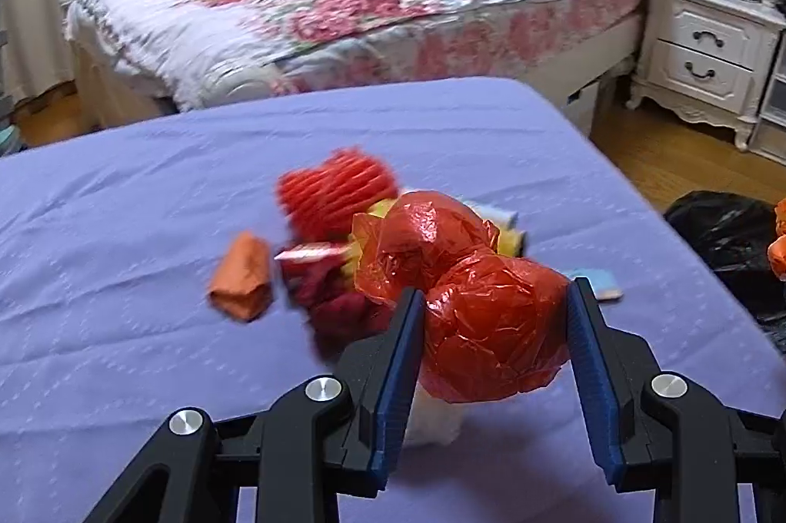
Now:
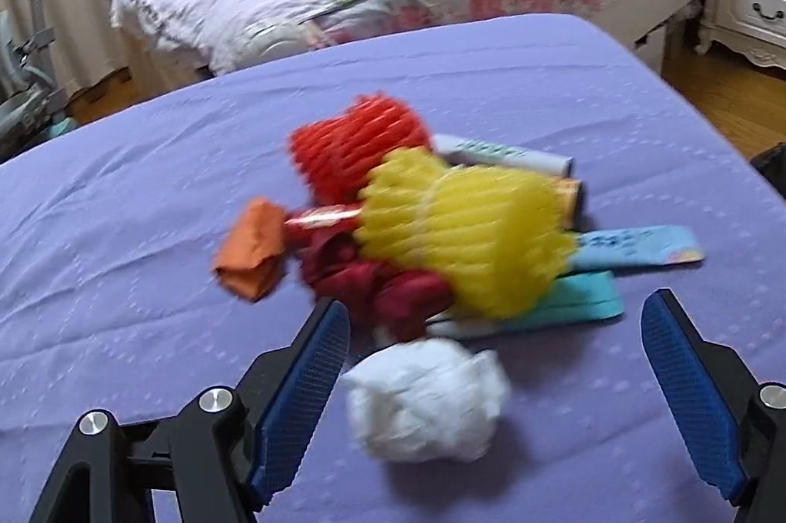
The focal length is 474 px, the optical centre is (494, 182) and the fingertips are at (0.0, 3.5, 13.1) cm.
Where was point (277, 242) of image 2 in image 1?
[265, 272]
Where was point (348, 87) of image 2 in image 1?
[317, 135]
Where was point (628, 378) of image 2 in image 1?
[558, 387]
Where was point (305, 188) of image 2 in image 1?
[289, 226]
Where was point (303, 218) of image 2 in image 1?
[293, 253]
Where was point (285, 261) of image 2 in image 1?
[273, 289]
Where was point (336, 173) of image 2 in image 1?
[321, 215]
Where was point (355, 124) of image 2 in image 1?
[342, 176]
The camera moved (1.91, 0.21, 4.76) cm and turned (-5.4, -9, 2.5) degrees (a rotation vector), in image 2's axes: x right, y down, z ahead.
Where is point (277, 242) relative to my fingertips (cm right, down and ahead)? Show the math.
In image 1: (265, 272)
Lens distortion: significant, but it mostly cancels in the depth
Without the rotation = (265, 272) rotated by (5.4, 9, -2.5) degrees = (356, 230)
Shift in x = 356 − 277 = 79 px
Pixels from centre = 356 − 494 = -138 px
Depth = (focal length × move right − pixels from centre × move ahead) ÷ shift = (474 × 1.91 − (-138) × 4.76) ÷ 79 = (905.34 − (-656.88)) ÷ 79 = 1562.22 ÷ 79 = 19.8 cm
Right of the camera ≈ -9.8 cm
Down from the camera ≈ 2.7 cm
Offset = (right, down, depth) − fingertips = (-9.8, 2.7, 19.8) − (0.0, 3.5, 13.1) = (-9.8, -0.8, 6.7) cm
Between the fingers? no
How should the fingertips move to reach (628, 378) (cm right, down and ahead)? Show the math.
In image 1: (558, 387)
Lens distortion: significant, but it mostly cancels in the depth
Without the rotation = (558, 387) rotated by (5.4, 9, -2.5) degrees = (640, 337)
Shift in y = 337 − 378 = -41 px
Pixels from centre = 337 − 182 = 155 px
Depth = (focal length × move down − pixels from centre × move ahead) ÷ shift = (474 × 0.21 − 155 × 4.76) ÷ (-41) = (99.54 − 737.8) ÷ (-41) = -638.26 ÷ (-41) = 15.6 cm
Right of the camera ≈ 4.9 cm
Down from the camera ≈ 7.1 cm
Offset = (right, down, depth) − fingertips = (4.9, 7.1, 15.6) − (0.0, 3.5, 13.1) = (4.9, 3.6, 2.5) cm
Between the fingers? no
